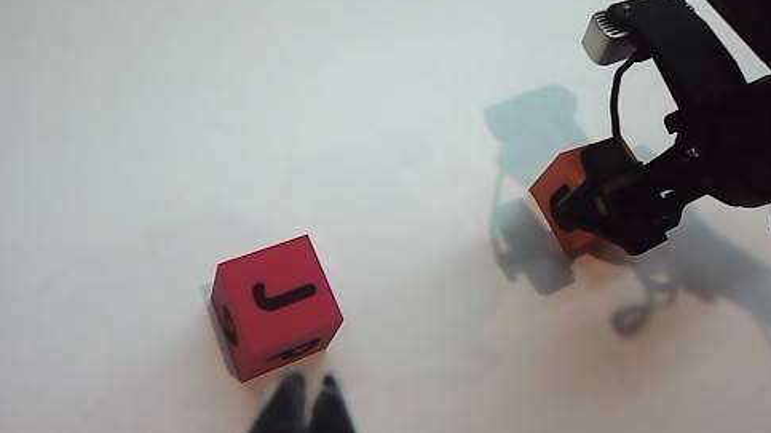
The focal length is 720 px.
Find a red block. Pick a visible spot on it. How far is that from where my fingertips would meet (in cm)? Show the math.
Where the fingertips would meet: at (311, 402), depth ≈ 9.5 cm
Red block: at (278, 310), depth ≈ 37.2 cm
Forward = object depth − fingertip depth = 37.2 − 9.5 = 27.7 cm
Right of the fingertips ≈ -4.4 cm
Down from the fingertips ≈ 6.4 cm
Distance = √(forward² + right² + down²) = √(27.7² + (-4.4)² + 6.4²) = 28.8 cm
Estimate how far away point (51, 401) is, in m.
0.371
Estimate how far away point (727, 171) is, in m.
0.370
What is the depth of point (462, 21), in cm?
59.1
